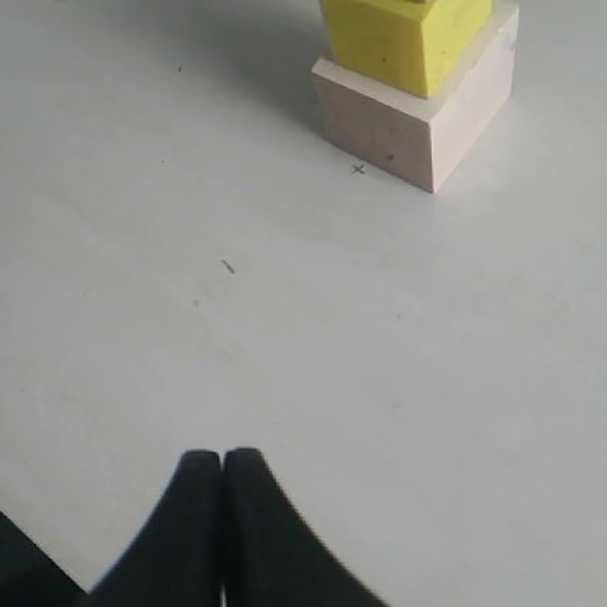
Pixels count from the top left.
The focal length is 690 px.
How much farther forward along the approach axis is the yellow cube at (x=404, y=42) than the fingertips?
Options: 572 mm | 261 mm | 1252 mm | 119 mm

261 mm

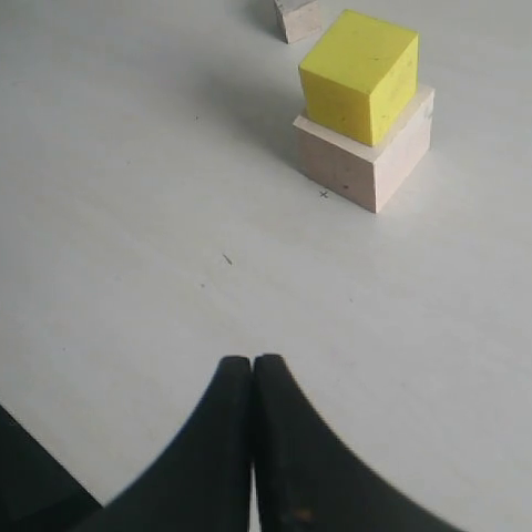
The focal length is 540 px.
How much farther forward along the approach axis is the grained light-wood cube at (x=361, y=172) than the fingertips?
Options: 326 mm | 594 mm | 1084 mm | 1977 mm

326 mm

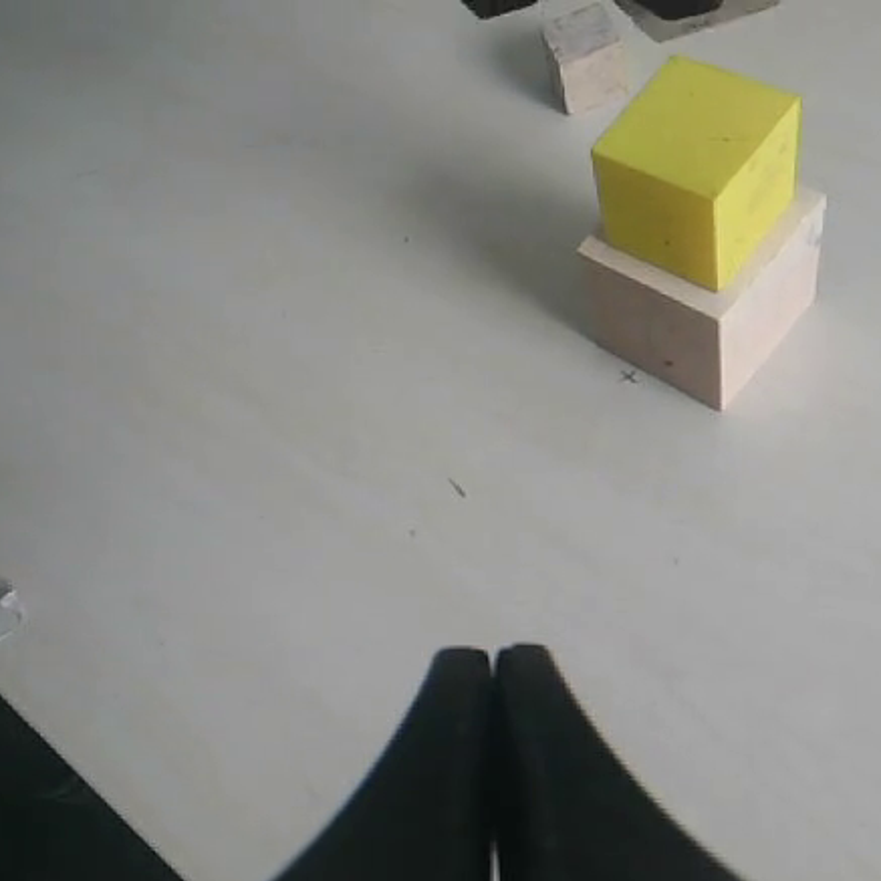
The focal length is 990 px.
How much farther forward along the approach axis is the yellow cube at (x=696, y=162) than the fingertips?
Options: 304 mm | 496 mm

304 mm

